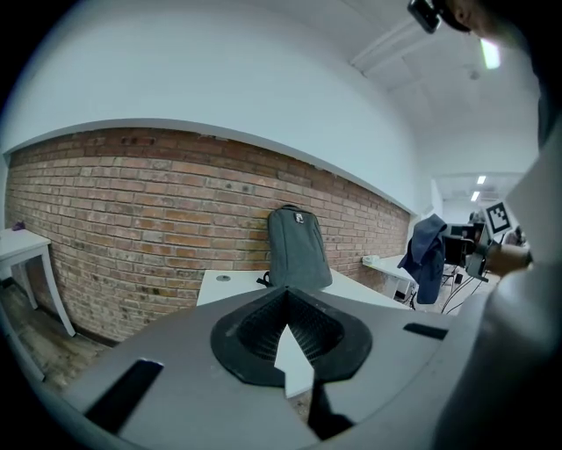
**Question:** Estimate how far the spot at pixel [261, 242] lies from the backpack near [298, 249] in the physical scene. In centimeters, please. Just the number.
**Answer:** 25.5

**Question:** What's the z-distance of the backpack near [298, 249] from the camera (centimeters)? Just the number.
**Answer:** 54.2

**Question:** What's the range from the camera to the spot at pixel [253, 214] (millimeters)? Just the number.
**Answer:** 690

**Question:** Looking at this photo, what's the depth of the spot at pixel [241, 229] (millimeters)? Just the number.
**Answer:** 670

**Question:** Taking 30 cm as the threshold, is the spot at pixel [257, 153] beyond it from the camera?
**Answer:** Yes.

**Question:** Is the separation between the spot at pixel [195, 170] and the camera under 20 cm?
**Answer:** No.

